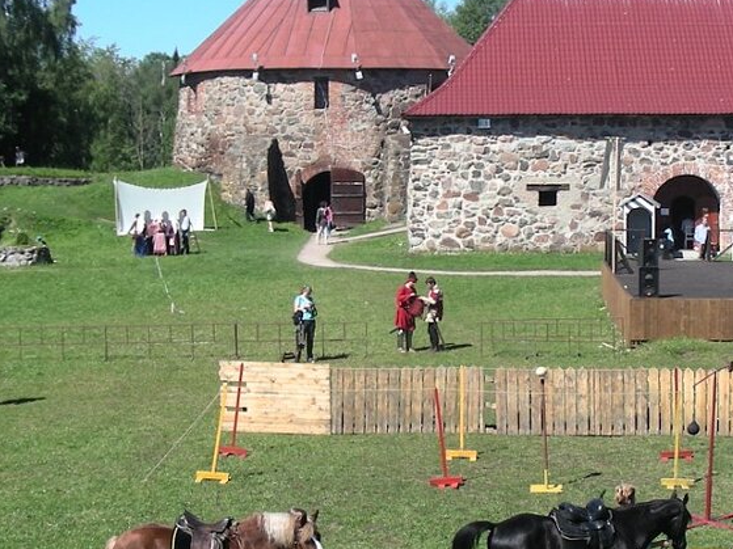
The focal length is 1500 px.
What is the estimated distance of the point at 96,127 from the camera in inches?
3117

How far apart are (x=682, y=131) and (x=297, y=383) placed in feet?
71.8

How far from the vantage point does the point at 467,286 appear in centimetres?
3586

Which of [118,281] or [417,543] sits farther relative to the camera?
[118,281]

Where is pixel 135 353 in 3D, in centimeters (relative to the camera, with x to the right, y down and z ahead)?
(-445, 152, 2902)

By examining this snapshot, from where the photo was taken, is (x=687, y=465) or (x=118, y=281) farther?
(x=118, y=281)

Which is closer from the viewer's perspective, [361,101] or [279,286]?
[279,286]

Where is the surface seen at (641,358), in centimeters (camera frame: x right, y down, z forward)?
(515, 157, 2773)

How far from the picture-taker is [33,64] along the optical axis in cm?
6751

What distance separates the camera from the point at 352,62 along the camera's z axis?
166ft

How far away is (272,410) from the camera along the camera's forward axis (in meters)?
22.3

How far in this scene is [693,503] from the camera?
1832 cm

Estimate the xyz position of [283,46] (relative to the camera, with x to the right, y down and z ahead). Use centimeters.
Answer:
(-280, -778, 5167)

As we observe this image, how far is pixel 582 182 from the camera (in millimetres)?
41368

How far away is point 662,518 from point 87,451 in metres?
10.3

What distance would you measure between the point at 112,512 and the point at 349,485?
317cm

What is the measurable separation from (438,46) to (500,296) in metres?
20.1

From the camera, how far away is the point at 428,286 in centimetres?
3537

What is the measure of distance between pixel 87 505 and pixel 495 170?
25.1 m

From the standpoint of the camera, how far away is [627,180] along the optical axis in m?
41.3

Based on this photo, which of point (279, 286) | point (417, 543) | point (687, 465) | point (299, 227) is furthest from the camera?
point (299, 227)

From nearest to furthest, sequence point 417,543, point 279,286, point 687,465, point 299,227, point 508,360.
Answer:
1. point 417,543
2. point 687,465
3. point 508,360
4. point 279,286
5. point 299,227

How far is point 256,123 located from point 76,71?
23451 millimetres
